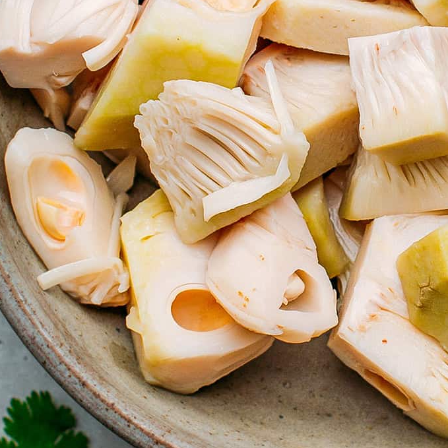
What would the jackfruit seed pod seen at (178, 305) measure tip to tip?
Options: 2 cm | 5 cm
5 cm

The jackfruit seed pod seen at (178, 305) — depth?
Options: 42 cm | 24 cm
42 cm

